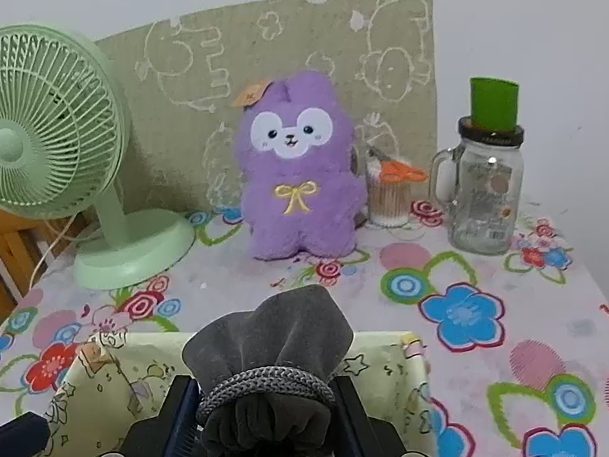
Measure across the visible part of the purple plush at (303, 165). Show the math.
Physical size ≈ 11.7 cm
Edge pixels: (244, 173), (350, 160)
Size in the image = √((350 − 244)² + (173 − 160)²) = 107 px
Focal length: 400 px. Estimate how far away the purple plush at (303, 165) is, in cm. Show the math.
Depth = focal length × physical size ÷ size in the image = 400 × 11.7 ÷ 107 = 43.7 cm
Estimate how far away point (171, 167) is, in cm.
54.5
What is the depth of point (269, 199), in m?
0.410
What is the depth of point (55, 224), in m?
0.583
